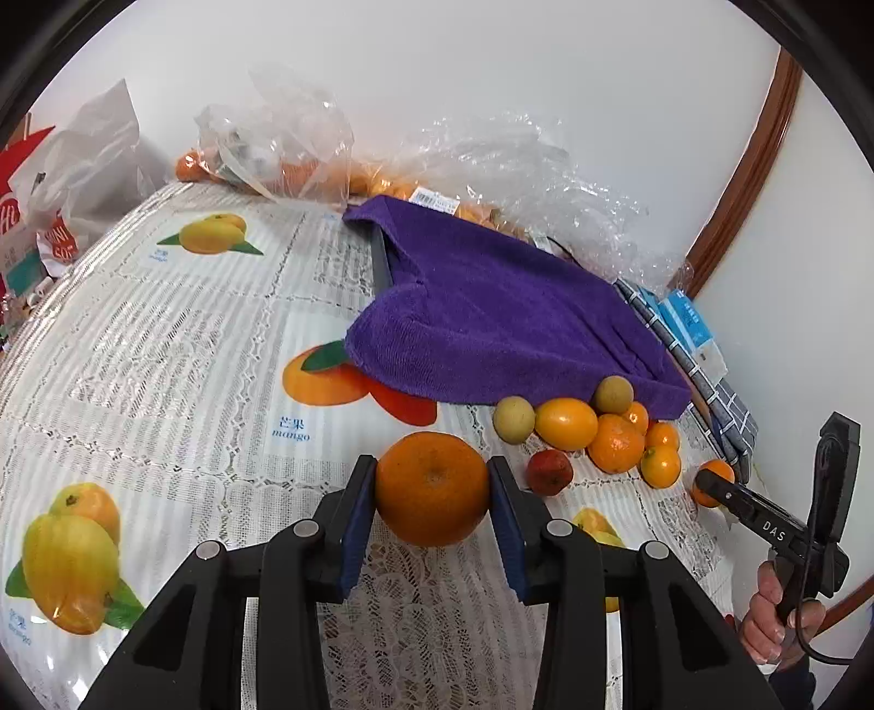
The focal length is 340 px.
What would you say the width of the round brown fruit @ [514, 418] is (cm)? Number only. 2.3
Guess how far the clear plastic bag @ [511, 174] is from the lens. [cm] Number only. 41.8
